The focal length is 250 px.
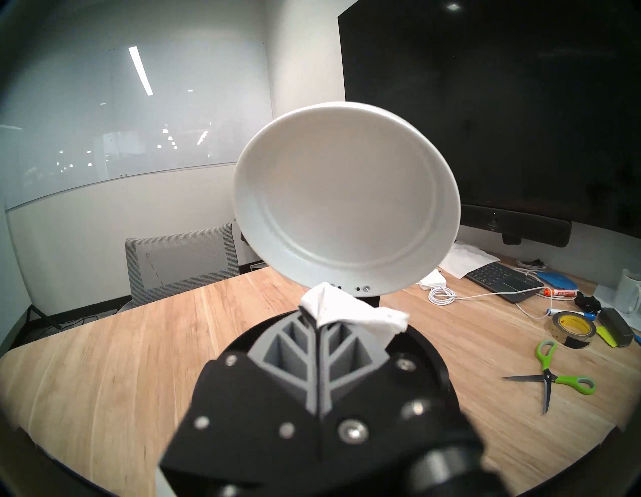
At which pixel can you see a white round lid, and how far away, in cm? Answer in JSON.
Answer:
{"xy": [346, 200], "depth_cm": 20.3}

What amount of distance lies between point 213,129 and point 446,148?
217.8cm

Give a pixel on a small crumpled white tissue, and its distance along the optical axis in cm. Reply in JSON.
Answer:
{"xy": [346, 309], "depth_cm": 12.2}

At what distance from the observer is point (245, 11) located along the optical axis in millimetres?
2047

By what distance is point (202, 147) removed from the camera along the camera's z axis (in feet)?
7.292

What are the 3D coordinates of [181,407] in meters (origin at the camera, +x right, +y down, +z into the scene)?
(-0.242, 0.284, 0.381)

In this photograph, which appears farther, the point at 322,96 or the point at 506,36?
the point at 322,96

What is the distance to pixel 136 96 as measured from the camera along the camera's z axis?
183.1 centimetres

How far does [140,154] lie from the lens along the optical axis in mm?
1977

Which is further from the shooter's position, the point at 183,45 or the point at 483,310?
the point at 183,45

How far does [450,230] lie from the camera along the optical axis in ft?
0.558

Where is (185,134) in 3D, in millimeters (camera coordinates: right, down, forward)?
(-1248, -1049, 2125)

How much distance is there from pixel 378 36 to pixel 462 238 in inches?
37.70

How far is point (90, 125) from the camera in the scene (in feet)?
5.562

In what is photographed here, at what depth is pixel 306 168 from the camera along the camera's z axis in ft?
0.600

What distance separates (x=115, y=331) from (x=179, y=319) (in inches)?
7.41

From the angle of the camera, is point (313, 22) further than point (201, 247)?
Yes

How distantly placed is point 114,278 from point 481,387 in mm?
2823

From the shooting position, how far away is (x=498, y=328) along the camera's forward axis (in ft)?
1.638
